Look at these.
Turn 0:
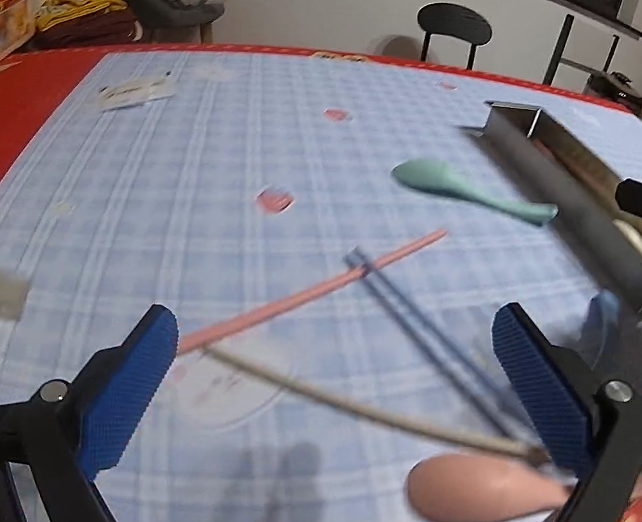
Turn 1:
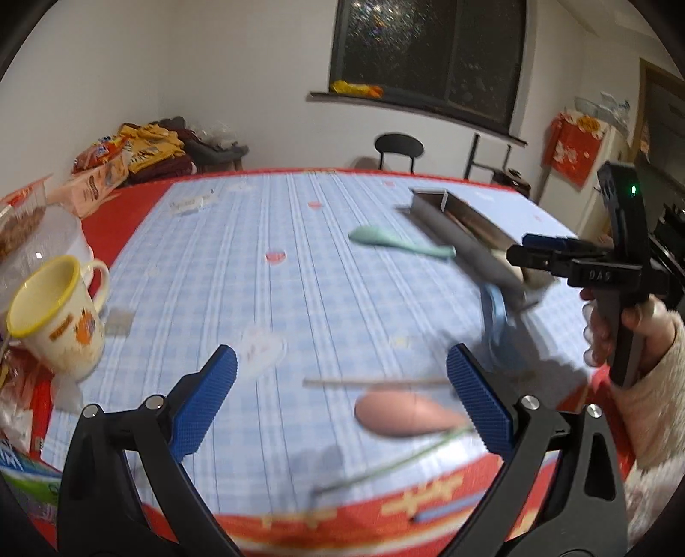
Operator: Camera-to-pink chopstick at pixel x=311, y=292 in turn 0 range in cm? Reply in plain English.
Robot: Its depth is about 23.4 cm.
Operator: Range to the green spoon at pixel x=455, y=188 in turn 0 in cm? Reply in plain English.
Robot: Roughly 31.4 cm.
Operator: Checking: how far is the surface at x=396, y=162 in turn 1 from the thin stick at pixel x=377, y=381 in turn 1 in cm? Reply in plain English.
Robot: Looks like 138.3 cm.
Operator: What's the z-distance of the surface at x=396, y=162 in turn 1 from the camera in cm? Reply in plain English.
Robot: 135.5 cm.
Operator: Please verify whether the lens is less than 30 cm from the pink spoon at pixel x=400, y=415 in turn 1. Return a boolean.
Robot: True
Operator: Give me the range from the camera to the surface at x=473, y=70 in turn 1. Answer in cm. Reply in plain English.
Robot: Maybe 118.8 cm.
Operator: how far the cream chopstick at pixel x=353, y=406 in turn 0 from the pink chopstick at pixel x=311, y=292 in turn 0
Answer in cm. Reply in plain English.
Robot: Roughly 7.5 cm.
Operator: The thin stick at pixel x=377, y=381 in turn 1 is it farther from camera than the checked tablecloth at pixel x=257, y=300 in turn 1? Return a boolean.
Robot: False
